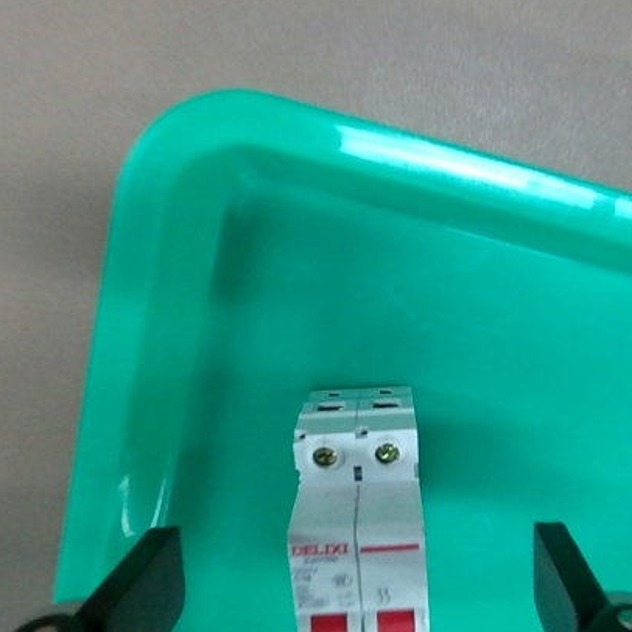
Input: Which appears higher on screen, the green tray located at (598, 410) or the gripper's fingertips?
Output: the green tray located at (598, 410)
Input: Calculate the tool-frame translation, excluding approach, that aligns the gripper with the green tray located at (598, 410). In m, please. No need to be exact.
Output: 0.08 right, 0.02 up
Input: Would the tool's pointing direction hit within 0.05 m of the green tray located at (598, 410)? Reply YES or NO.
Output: NO
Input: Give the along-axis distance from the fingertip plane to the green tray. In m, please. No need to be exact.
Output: 0.05
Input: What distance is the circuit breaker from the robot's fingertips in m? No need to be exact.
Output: 0.01
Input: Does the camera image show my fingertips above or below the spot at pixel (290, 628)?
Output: above
